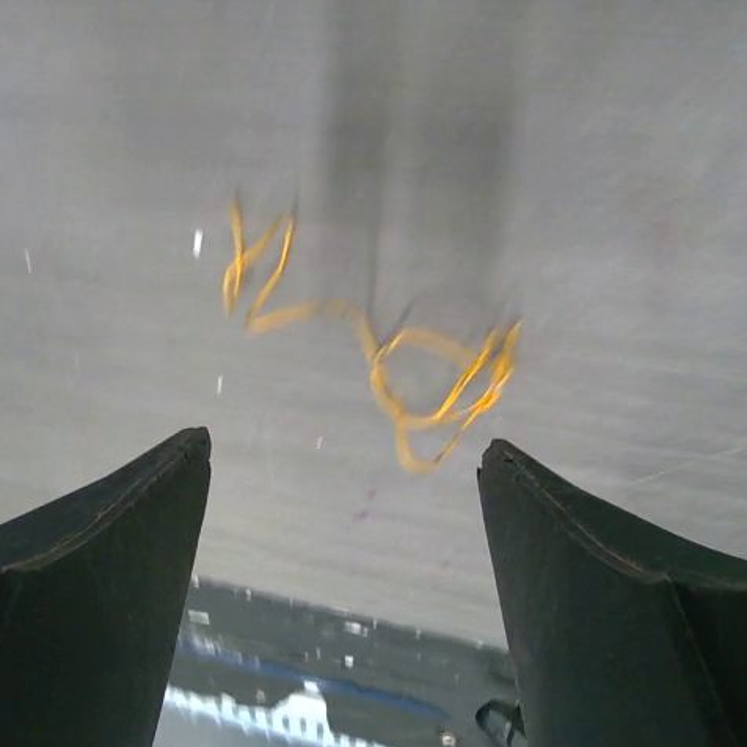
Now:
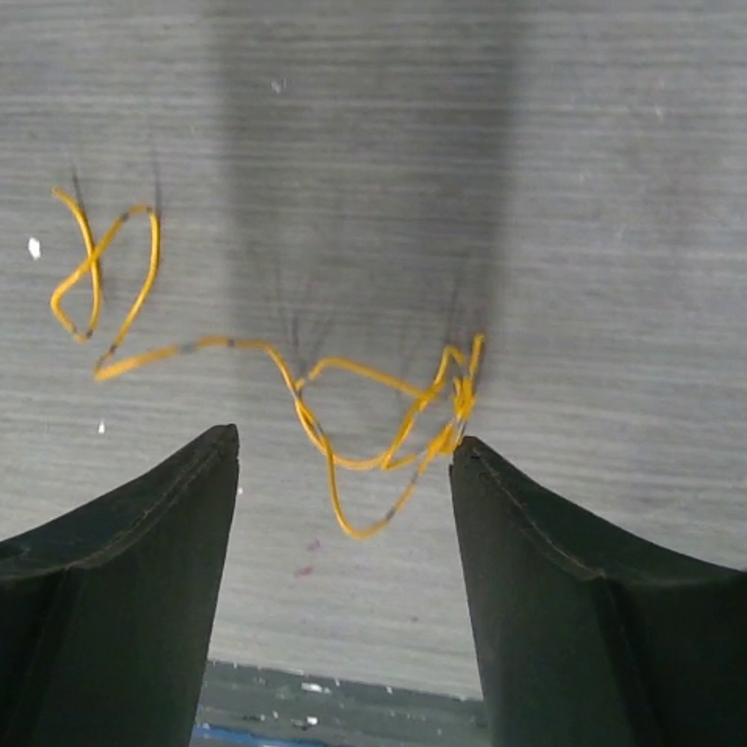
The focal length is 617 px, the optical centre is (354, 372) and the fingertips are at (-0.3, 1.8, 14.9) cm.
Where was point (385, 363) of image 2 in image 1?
[444, 342]
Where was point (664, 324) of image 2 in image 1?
[654, 326]
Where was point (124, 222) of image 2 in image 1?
[275, 230]
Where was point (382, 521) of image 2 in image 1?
[429, 472]
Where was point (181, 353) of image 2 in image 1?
[295, 326]
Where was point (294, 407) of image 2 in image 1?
[372, 372]
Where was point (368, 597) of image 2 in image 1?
[410, 541]
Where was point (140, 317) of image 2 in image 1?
[271, 298]
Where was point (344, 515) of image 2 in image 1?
[400, 466]
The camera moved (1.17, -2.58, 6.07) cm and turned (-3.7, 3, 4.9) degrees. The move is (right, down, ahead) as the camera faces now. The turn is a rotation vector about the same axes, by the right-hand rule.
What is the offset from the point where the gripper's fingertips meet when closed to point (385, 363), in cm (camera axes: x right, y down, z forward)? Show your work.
Match in image 1: (444, 342)
Lens distortion: small
Without the rotation = (444, 342) rotated by (3.7, -3, -4.9) degrees = (407, 296)
Disparity in y = 296 - 363 = -67 px
Pixels from centre = 296 - 372 = -76 px
Depth = (focal length * move down - pixels from centre * move ahead) / disparity = (617 * (-2.58) - (-76) * 6.07) / (-67) = (-1591.86 - (-461.32)) / (-67) = -1130.54 / (-67) = 16.9 cm
Right of the camera = (x - centre x) * depth / focal length = (385 - 354) * 16.9 / 617 = 0.8 cm
Down from the camera = (y - centre y) * depth / focal length = (363 - 372) * 16.9 / 617 = -0.2 cm
Offset = (right, down, depth) - fingertips = (0.8, -0.2, 16.9) - (-0.3, 1.8, 14.9) = (1.1, -2.0, 2.0) cm
If I closed now, would that point be between the fingertips? no
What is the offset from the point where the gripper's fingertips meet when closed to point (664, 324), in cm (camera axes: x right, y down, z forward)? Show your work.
Match in image 1: (654, 326)
Lens distortion: small
Without the rotation = (654, 326) rotated by (3.7, -3, -4.9) degrees = (611, 263)
Disparity in y = 263 - 324 = -61 px
Pixels from centre = 263 - 372 = -109 px
Depth = (focal length * move down - pixels from centre * move ahead) / disparity = (617 * (-2.58) - (-109) * 6.07) / (-61) = (-1591.86 - (-661.63)) / (-61) = -930.23 / (-61) = 15.2 cm
Right of the camera = (x - centre x) * depth / focal length = (664 - 354) * 15.2 / 617 = 7.6 cm
Down from the camera = (y - centre y) * depth / focal length = (324 - 372) * 15.2 / 617 = -1.2 cm
Offset = (right, down, depth) - fingertips = (7.6, -1.2, 15.2) - (-0.3, 1.8, 14.9) = (7.9, -3.0, 0.3) cm
If I closed now, would that point be between the fingertips? no
